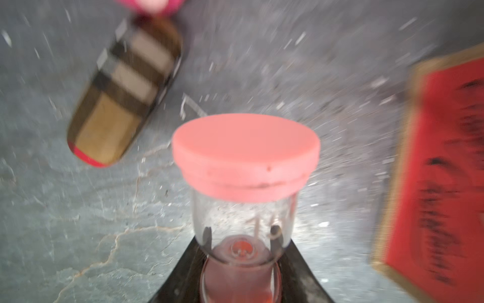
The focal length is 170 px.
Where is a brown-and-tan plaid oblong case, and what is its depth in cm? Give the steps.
Location: (138, 66)
Edges: (86, 162), (162, 18)
Size in the image = sqrt((162 - 86)**2 + (162 - 18)**2) = 163 px
True size ~ 15.2 cm
Depth = focal length * true size / size in the image = 170 * 15.2 / 163 = 15.9 cm
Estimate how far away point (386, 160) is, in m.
0.216
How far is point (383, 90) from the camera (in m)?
0.210
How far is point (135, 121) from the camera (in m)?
0.169
